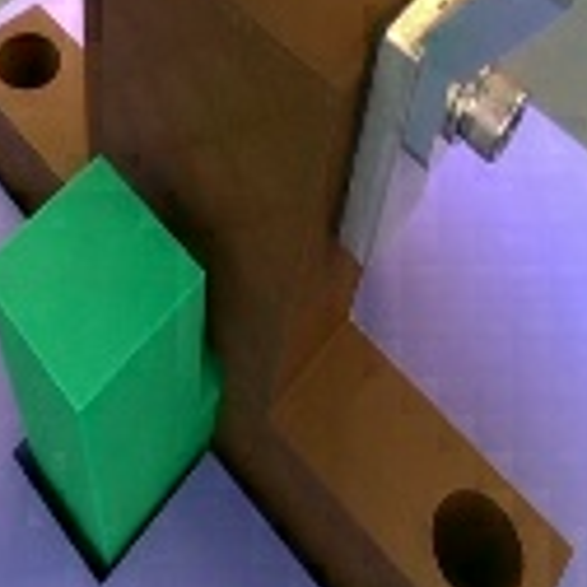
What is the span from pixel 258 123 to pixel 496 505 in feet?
0.287

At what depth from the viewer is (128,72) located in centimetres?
14.8

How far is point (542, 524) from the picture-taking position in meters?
0.169

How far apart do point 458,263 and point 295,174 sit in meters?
0.094

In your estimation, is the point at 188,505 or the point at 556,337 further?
the point at 556,337

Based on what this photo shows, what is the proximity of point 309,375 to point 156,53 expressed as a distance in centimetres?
6.8

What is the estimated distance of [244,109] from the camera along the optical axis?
12.9 cm

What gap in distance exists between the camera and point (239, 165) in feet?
0.446

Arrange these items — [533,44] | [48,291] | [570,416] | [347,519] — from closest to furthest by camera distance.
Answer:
[48,291] < [347,519] < [570,416] < [533,44]

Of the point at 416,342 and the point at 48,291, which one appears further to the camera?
the point at 416,342

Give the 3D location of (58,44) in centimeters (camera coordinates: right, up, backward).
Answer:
(-7.3, 5.8, -21.7)

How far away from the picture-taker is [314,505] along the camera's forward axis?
168 millimetres

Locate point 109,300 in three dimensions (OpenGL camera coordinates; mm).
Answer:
(-33, -1, -129)

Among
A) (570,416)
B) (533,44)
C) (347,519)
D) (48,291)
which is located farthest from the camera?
(533,44)

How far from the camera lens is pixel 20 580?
0.530 feet

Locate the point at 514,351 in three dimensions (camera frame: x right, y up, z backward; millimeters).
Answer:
(57, -11, -200)

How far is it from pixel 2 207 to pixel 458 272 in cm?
12.9

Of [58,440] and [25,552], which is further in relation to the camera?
[25,552]

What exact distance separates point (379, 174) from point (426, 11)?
22 mm

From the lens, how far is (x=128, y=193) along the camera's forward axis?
0.144 metres

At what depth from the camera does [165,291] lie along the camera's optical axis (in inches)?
5.23

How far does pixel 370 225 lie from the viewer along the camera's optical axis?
13.4 cm

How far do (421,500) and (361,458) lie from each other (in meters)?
0.014
